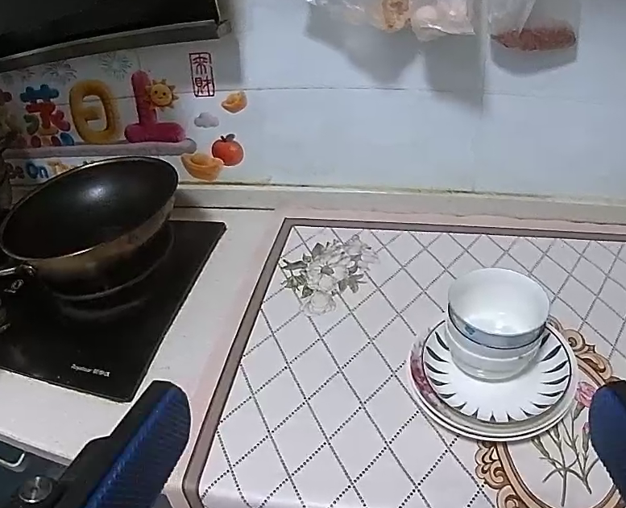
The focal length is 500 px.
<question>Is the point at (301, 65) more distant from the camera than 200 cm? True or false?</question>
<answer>False</answer>
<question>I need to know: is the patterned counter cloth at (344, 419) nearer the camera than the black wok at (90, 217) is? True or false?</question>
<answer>True</answer>
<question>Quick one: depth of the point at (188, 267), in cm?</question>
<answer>Its depth is about 82.0 cm.</answer>
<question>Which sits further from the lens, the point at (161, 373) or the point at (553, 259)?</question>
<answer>The point at (553, 259), I'd say.</answer>
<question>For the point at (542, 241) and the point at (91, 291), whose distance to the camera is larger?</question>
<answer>Looks like the point at (542, 241).</answer>
